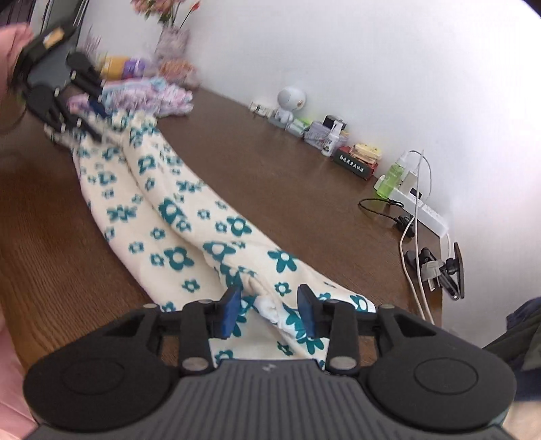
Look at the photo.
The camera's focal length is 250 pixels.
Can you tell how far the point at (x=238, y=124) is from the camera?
60.6 centimeters

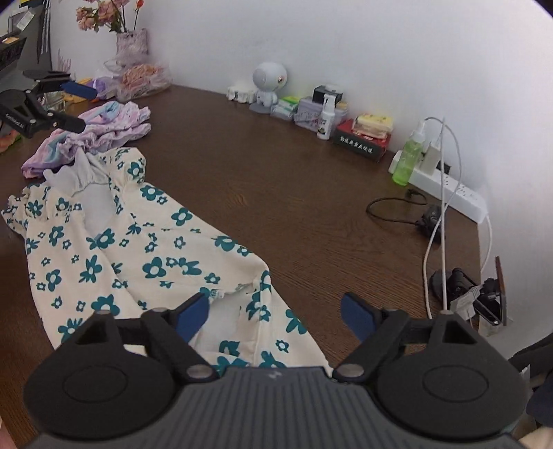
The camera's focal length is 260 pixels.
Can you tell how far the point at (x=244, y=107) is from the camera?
61.0 centimeters

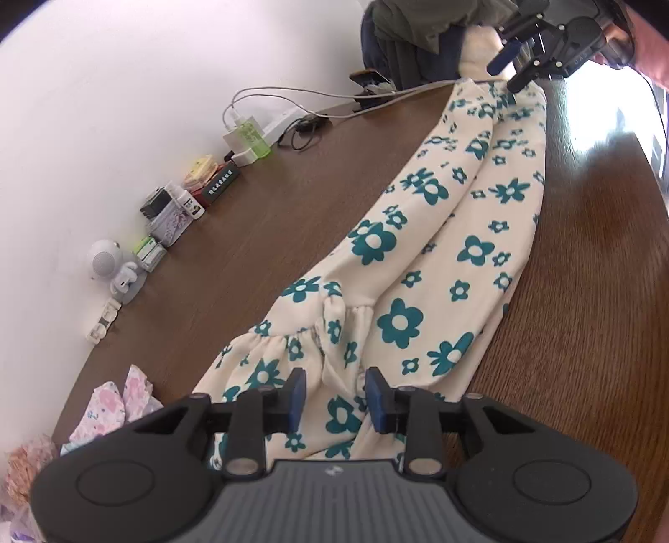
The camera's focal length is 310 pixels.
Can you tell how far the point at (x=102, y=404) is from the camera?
27.0 centimeters

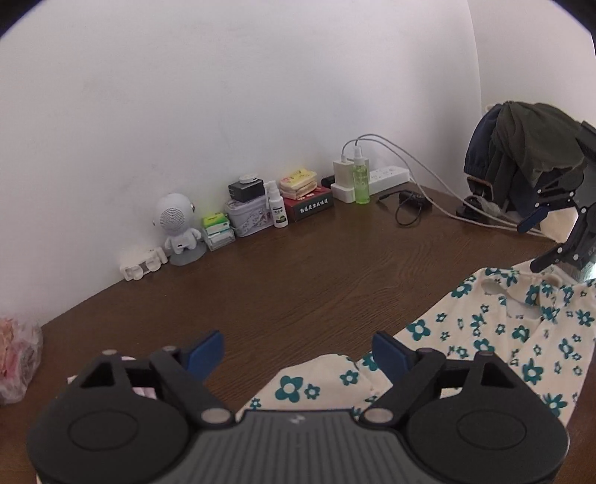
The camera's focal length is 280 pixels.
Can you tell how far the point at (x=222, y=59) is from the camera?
42.4 centimeters

